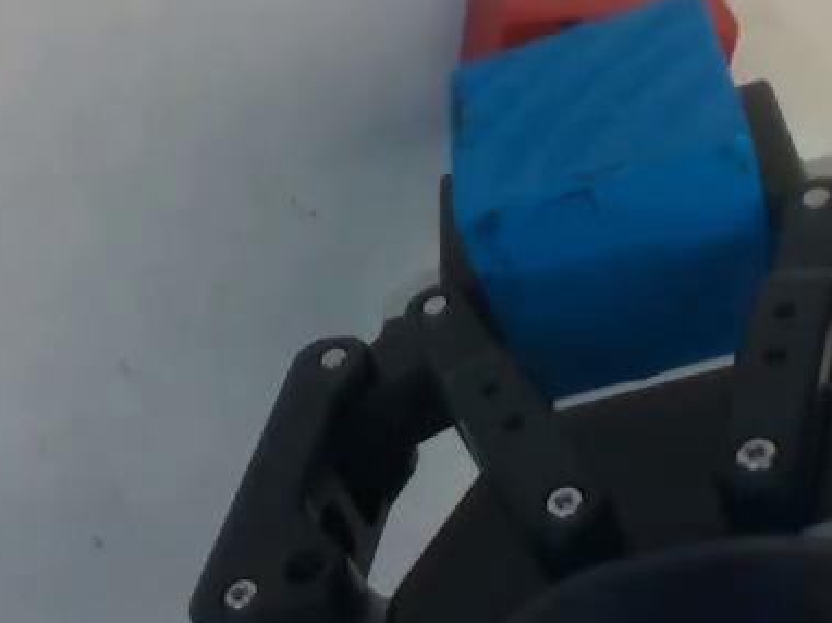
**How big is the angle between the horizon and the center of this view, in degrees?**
54 deg.

